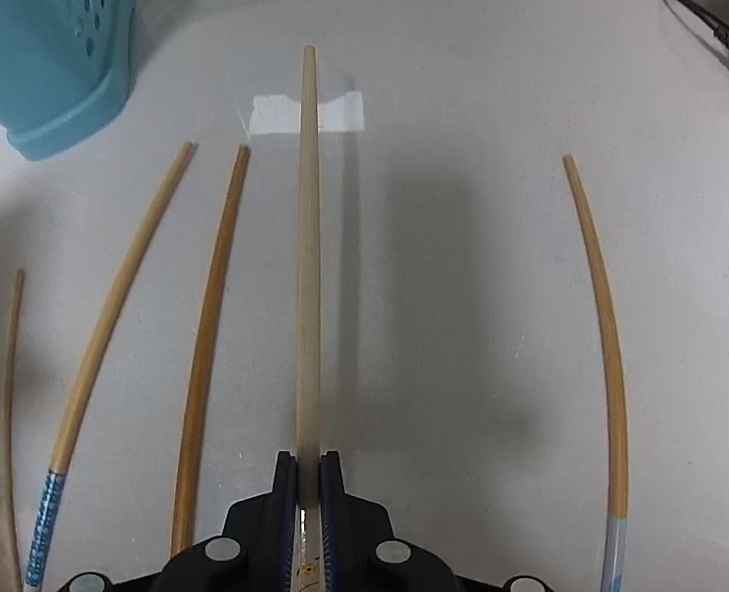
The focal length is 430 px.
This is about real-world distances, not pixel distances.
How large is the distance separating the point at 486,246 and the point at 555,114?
0.09 meters

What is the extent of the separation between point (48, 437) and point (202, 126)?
0.547ft

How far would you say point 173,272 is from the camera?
0.17 meters

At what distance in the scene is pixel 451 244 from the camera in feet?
0.57

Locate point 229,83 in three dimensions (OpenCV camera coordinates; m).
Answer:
(-0.066, -0.114, 0.201)

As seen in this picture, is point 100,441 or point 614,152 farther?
point 614,152

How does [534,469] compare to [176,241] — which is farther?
[176,241]

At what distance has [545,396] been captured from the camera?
158 millimetres

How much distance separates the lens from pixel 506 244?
0.18m

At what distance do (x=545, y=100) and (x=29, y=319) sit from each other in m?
0.28

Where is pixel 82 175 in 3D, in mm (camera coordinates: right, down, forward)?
(-144, -70, 187)

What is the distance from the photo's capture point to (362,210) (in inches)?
7.05

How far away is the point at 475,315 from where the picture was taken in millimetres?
167

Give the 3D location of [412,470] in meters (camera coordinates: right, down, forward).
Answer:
(0.019, 0.064, 0.150)

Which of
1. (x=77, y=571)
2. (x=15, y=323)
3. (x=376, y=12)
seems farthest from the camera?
(x=376, y=12)

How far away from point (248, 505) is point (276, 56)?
0.21 metres

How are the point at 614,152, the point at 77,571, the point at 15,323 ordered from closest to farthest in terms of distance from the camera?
1. the point at 77,571
2. the point at 15,323
3. the point at 614,152

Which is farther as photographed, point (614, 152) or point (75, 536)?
point (614, 152)

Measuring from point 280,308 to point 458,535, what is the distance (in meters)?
0.11

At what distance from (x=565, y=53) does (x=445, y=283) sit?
6.99 inches

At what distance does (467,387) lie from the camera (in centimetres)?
15.9

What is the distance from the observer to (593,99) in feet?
0.67

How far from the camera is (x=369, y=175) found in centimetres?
18.4
